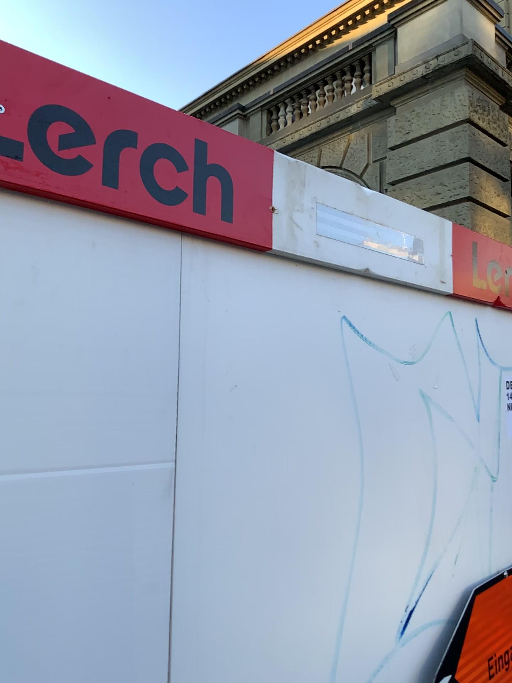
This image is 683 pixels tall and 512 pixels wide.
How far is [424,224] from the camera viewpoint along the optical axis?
109 cm

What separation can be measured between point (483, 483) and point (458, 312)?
14.2 inches

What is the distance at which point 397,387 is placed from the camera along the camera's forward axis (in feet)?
3.37

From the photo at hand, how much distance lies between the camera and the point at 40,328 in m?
0.60

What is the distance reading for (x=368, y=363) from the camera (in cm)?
97

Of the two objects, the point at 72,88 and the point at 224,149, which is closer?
the point at 72,88

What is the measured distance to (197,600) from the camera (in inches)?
27.8

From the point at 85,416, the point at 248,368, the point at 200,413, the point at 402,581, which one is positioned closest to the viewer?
the point at 85,416

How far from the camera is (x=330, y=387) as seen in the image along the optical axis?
0.91 metres

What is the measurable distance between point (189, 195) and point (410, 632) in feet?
2.75

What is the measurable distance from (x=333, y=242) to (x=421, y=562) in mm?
602

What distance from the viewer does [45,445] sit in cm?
60

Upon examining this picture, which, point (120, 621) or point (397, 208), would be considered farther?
point (397, 208)

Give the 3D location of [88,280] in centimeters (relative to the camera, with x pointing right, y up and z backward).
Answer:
(-19, 6, -64)

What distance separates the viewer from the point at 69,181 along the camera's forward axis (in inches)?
24.0

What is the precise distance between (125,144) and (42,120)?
10 centimetres

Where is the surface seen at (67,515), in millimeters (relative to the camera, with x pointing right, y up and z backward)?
(-201, -193, -606)

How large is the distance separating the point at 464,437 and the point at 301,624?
56 centimetres

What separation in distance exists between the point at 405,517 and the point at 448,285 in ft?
1.49

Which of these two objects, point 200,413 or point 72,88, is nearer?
point 72,88

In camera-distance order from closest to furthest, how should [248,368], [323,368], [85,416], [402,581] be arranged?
[85,416]
[248,368]
[323,368]
[402,581]

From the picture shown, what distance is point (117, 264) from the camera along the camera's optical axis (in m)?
0.67

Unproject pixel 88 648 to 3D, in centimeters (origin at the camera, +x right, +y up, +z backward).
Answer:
(-18, -34, -61)
